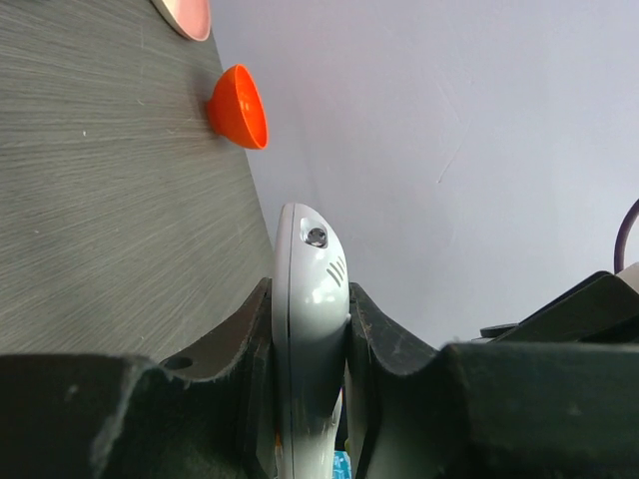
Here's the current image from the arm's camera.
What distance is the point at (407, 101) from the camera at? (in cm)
Depth: 63.6 centimeters.
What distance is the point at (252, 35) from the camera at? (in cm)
Depth: 62.5 centimeters.
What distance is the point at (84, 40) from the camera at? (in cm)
Depth: 30.1 centimeters.
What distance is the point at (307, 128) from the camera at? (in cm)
Depth: 65.7 centimeters.
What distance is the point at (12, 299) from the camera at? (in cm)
Depth: 20.3 centimeters.
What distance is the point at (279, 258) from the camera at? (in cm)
Depth: 9.5 centimeters.
